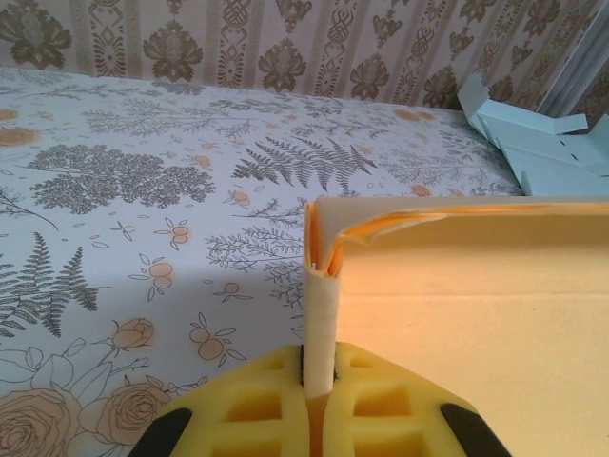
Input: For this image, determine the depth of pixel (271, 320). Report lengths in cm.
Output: The camera is 21.0 centimetres from pixel (271, 320).
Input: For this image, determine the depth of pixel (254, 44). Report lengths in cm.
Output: The camera is 47.5 centimetres from pixel (254, 44).
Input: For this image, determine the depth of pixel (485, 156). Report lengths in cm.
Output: The camera is 48.5 centimetres from pixel (485, 156).
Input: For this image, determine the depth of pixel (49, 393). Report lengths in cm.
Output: The camera is 15.6 centimetres from pixel (49, 393).
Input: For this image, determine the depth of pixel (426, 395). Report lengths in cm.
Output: The camera is 6.6 centimetres from pixel (426, 395).
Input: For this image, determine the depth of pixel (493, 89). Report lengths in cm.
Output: The camera is 66.5 centimetres from pixel (493, 89).
